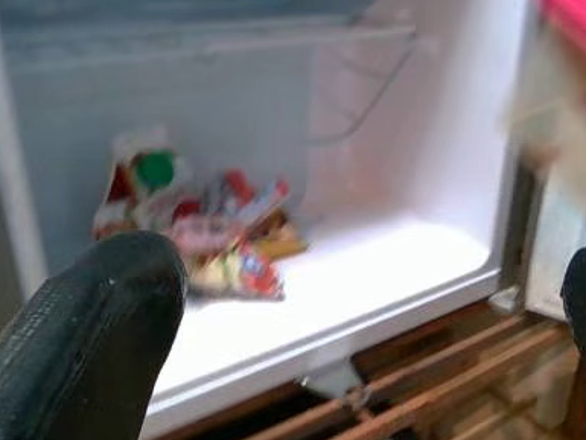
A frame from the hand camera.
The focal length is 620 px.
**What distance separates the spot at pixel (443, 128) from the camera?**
About 0.536 m

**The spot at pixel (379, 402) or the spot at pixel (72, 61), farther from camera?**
The spot at pixel (379, 402)

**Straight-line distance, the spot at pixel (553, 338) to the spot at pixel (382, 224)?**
About 0.183 m

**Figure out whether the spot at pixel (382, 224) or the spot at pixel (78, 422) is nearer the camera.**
The spot at pixel (78, 422)

